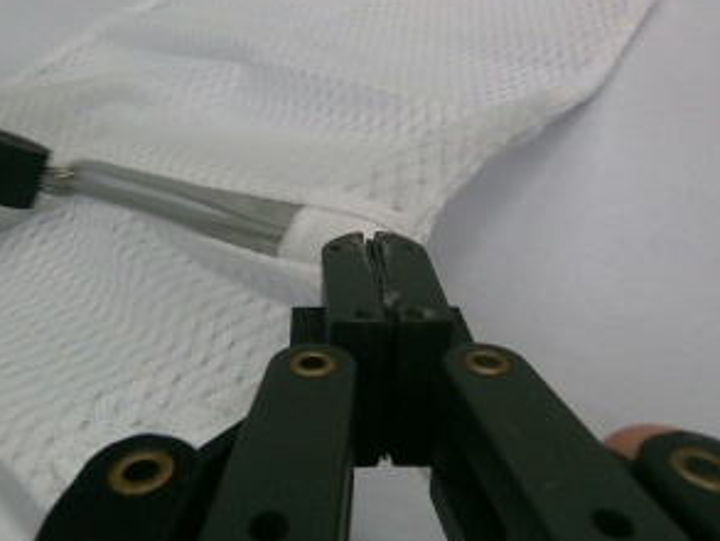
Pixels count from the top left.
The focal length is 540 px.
Say how far the zipper @ (175, 210) is from the spot at pixel (421, 259).
(1) 29.9 cm
(2) 14.2 cm
2
need distance the spot at pixel (448, 431) to the spot at pixel (603, 259)
(1) 6.3 cm
(2) 2.9 cm
(3) 1.4 cm
(4) 13.4 cm
4
In three-dimensional space, how far apart are the spot at pixel (586, 345) and the spot at pixel (13, 421)?
(1) 26.5 cm
(2) 17.7 cm
2
Estimate how far from the lens the zipper @ (175, 210) is.
(1) 55.3 cm
(2) 34.2 cm
(3) 21.1 cm
3
Depth of the spot at pixel (254, 232) from the viewer?
(1) 14.1 cm
(2) 19.9 cm
2
Seen from the camera, which is farther off, the spot at pixel (603, 259) or the spot at pixel (136, 202)?
(1) the spot at pixel (136, 202)
(2) the spot at pixel (603, 259)
1
Judging from the image, how far is the spot at pixel (254, 232) from the spot at pixel (136, 202)?
(1) 5.7 cm
(2) 20.9 cm
(3) 10.9 cm
(4) 3.0 cm
1
Estimate the camera's range to the spot at pixel (448, 431).
(1) 15.1 cm
(2) 7.3 cm
2
